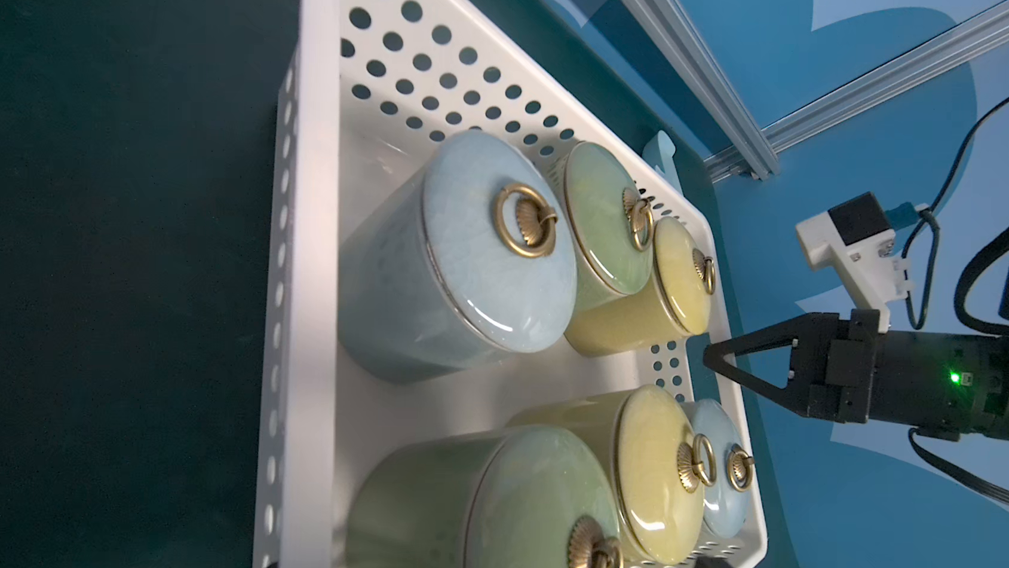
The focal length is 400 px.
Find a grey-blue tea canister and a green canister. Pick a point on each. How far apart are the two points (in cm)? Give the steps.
Grey-blue tea canister: at (458, 260), depth ≈ 12.4 cm
Green canister: at (485, 559), depth ≈ 11.4 cm
Offset in the image plane ≈ 8.1 cm
Depth offset = 12.4 - 11.4 = 1.0 cm
Distance = sqrt(offset in the image plane^2 + depth offset^2) = sqrt(8.1^2 + 1.0^2) = 8.2 cm
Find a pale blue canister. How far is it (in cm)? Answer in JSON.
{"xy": [729, 495], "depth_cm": 22.4}
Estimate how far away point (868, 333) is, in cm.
23.6
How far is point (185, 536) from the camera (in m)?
0.132
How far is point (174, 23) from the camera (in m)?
0.160
